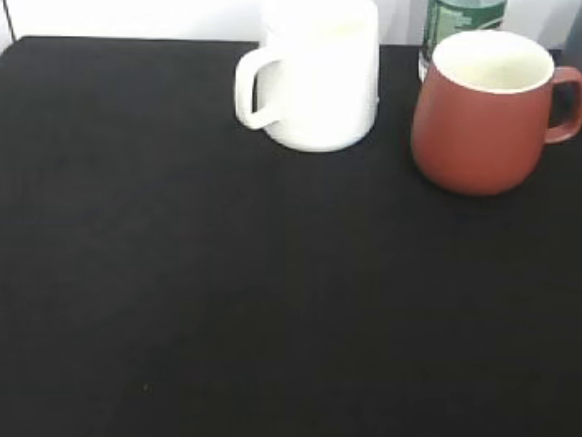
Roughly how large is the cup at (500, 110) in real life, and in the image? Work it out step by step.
Physical size ≈ 10.6 cm
Edge pixels: (473, 196), (523, 38)
Apparent size = sqrt((523 - 473)^2 + (196 - 38)^2) = 166 px
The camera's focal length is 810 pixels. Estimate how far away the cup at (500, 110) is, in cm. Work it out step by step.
Depth = focal length * physical size / apparent size = 810 * 10.6 / 166 = 51.7 cm
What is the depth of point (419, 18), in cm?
66.8
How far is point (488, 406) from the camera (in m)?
0.43
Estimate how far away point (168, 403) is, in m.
0.42
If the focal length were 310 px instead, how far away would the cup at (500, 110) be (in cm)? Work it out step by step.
Depth = focal length * physical size / apparent size = 310 * 10.6 / 166 = 19.8 cm
